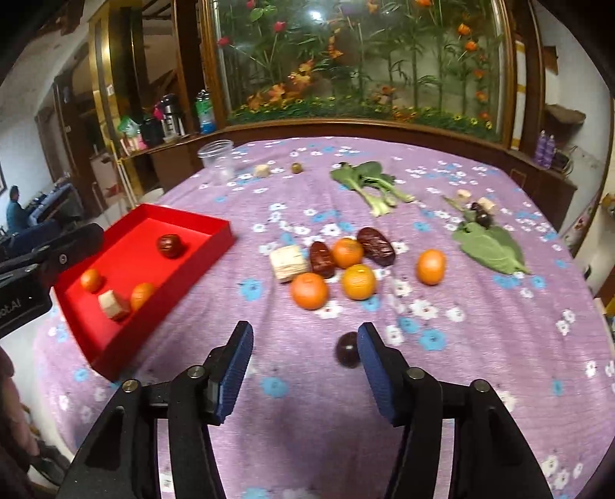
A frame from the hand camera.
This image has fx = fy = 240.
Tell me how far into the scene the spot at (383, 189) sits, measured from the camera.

15 in

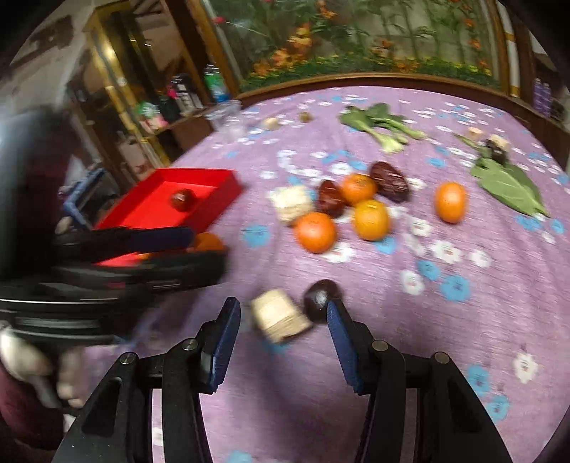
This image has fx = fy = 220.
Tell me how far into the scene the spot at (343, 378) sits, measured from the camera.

4 in

